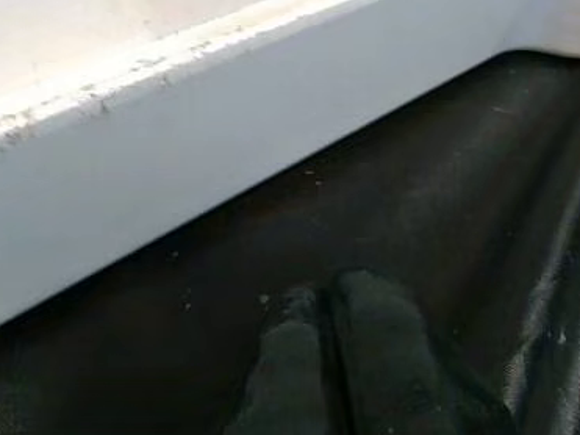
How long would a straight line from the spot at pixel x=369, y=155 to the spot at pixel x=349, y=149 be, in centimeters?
~0.6 cm.
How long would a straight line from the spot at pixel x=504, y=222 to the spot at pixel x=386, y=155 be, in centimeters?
~4.0 cm.
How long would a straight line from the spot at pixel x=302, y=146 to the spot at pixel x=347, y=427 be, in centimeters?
~11.5 cm.
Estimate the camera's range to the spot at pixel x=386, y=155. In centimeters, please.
~19.5 cm.
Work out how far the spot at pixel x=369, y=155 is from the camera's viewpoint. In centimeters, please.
~19.3 cm.
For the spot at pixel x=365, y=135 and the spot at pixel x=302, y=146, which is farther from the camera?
The spot at pixel x=365, y=135.
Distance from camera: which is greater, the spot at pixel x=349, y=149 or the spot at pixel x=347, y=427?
The spot at pixel x=349, y=149.
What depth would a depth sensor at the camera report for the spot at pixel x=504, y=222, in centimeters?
~18.2 cm.
